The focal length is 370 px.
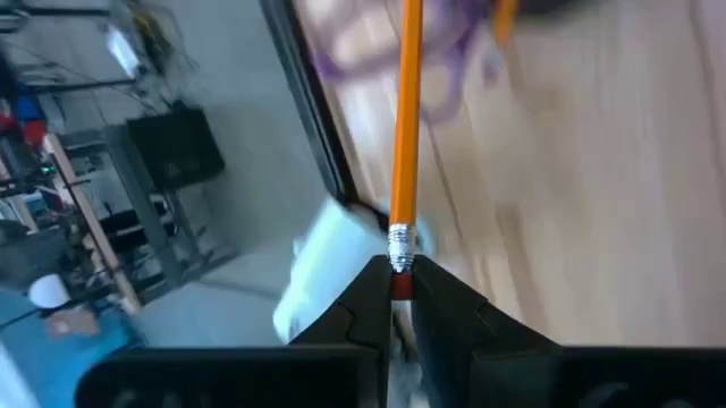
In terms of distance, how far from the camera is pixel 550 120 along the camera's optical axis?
298 mm

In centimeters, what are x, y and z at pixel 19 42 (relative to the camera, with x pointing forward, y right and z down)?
(322.3, -306.2, -145.8)

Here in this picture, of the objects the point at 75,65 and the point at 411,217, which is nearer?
the point at 411,217

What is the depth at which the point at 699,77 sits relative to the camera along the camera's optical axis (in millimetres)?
230

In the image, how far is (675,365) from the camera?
3.5cm

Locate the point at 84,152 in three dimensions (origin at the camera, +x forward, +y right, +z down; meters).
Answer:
(2.392, -1.855, -0.361)

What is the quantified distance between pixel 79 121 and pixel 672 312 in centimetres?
437.5

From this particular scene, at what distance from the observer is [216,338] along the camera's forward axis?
13.235 feet

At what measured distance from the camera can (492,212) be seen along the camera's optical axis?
0.364 m

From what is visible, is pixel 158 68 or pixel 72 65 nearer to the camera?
pixel 158 68

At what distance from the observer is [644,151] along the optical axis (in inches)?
10.34

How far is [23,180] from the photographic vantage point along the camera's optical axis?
242.6 centimetres

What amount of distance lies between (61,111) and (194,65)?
200.5 cm

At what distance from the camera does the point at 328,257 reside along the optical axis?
34.0 cm

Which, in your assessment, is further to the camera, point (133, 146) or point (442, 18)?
point (133, 146)

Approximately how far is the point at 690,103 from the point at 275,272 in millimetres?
2624

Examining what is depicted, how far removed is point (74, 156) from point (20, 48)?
1.825 meters

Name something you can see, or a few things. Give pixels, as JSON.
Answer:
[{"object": "orange pencil", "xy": [405, 125]}]
